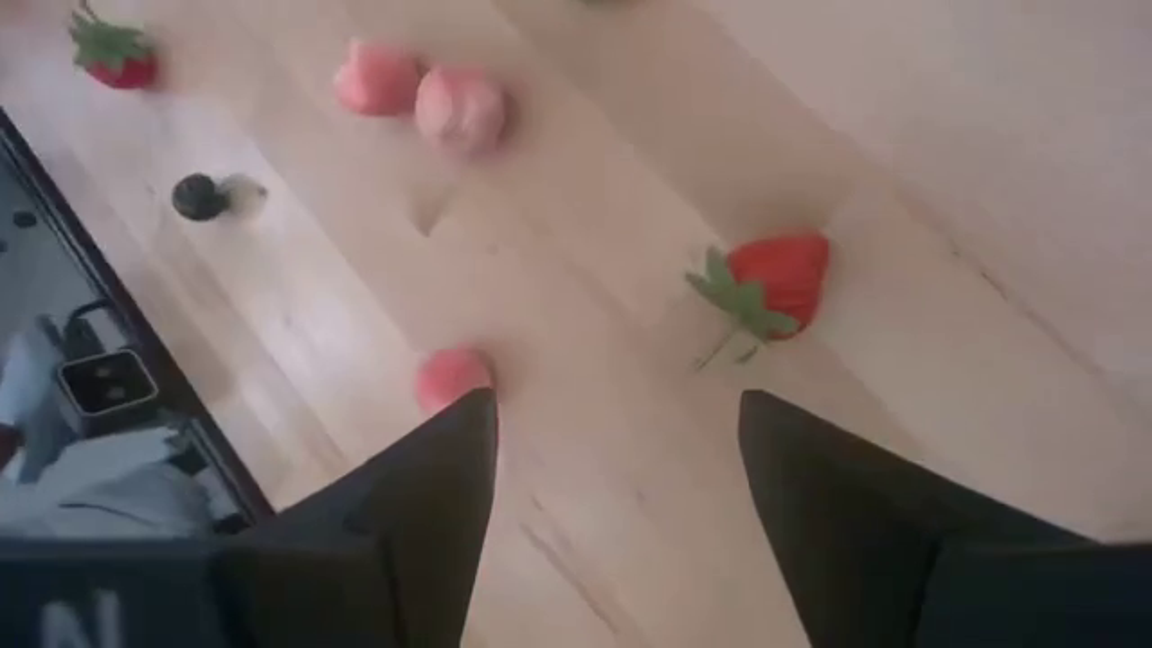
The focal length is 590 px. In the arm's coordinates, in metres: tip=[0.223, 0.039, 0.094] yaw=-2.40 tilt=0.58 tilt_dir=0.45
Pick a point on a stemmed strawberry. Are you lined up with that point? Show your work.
Stemmed strawberry: pixel (773, 283)
Where the gripper would land: (758, 333)
Offset right in the picture ≈ 0.005 m
Offset up in the picture ≈ 0.017 m
Picture right, in the arm's axes = (cos(yaw), sin(yaw)) = (cos(-2.40), sin(-2.40)) = (-0.737, -0.675)
Picture up, in the arm's axes = (-sin(yaw), cos(yaw)) = (0.675, -0.737)
Move = offset right × picture right + offset up × picture up = 0.005 × (-0.737, -0.675) + 0.017 × (0.675, -0.737) = (0.008, -0.016) m
New position = tip + move = (0.223, 0.039) + (0.008, -0.016) = (0.231, 0.023) m
Distance to move = √(0.008² + (-0.016)²) = 0.018 m
Lined up (within 0.02 m)? 0.018 < 0.02, so yes
